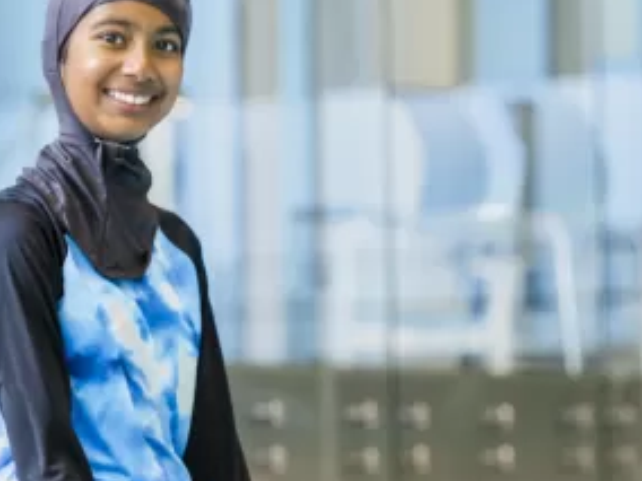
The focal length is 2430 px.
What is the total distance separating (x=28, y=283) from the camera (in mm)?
3834

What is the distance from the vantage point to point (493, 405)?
32.5 feet

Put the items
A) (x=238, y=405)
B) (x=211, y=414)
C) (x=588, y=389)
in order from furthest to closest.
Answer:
(x=588, y=389) → (x=238, y=405) → (x=211, y=414)

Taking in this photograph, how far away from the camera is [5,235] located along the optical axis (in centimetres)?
388

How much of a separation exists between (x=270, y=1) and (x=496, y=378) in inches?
75.3

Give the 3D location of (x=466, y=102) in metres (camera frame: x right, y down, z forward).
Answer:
(0.60, -0.56, 10.03)

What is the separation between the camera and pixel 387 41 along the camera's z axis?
970 cm

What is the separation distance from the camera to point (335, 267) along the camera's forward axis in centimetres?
924

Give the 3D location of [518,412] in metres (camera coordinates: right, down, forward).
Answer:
(0.81, 0.71, 10.02)

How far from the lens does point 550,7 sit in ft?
35.0

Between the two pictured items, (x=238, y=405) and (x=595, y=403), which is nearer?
(x=238, y=405)

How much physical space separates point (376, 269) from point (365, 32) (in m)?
0.93

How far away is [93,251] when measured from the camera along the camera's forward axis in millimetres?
3941

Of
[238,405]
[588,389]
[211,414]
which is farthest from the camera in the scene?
[588,389]

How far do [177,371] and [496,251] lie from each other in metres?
6.12

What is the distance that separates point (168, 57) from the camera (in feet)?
13.7

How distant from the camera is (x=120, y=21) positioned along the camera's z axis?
13.5 feet

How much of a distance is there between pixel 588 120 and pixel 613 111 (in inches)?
8.4

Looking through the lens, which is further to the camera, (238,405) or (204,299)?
(238,405)

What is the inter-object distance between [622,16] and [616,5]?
67 millimetres

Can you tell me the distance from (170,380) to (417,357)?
5.69 meters

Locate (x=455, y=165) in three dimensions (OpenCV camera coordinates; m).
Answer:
(0.54, -0.30, 9.88)
